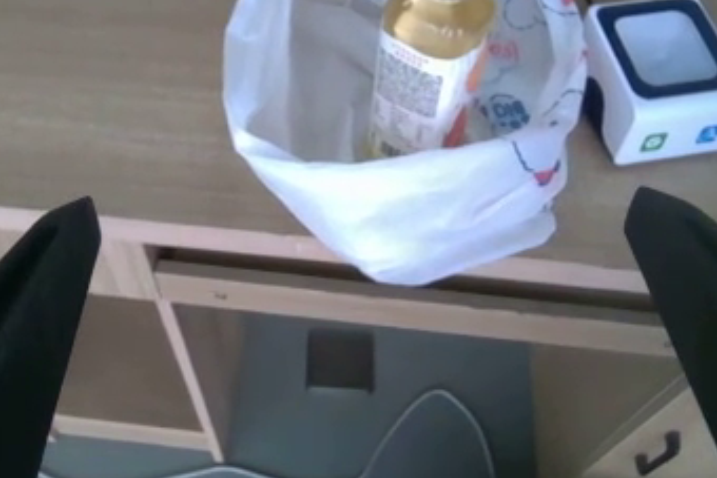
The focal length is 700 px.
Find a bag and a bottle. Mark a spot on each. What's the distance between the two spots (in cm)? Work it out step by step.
Bag: at (424, 213), depth ≈ 41.1 cm
Bottle: at (443, 5), depth ≈ 39.8 cm
Gap in the image plane ≈ 11.9 cm
Depth gap = 41.1 - 39.8 = 1.3 cm
Straight-line distance = sqrt(gap in the image plane^2 + depth gap^2) = sqrt(11.9^2 + 1.3^2) = 12.0 cm
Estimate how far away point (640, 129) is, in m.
0.497
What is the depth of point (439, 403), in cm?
114.8
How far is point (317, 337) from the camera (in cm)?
122.2
